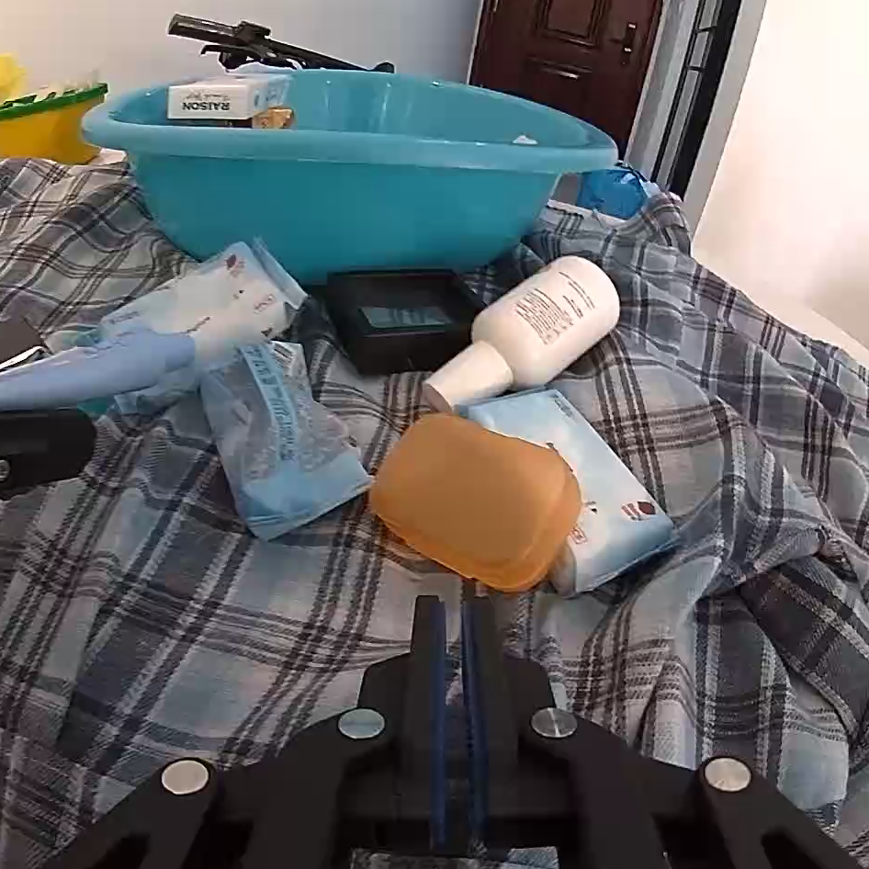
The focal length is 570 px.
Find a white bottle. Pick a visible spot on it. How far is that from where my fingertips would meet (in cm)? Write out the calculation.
Where the fingertips would meet: at (447, 623), depth ≈ 12.9 cm
White bottle: at (554, 315), depth ≈ 21.3 cm
Forward = object depth - fingertip depth = 21.3 - 12.9 = 8.4 cm
Right of the fingertips ≈ 4.2 cm
Down from the fingertips ≈ -9.6 cm
Distance = √(forward² + right² + down²) = √(8.4² + 4.2² + (-9.6)²) = 13.4 cm
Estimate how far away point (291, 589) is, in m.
0.161
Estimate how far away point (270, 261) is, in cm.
21.7
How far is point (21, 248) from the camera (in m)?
0.261
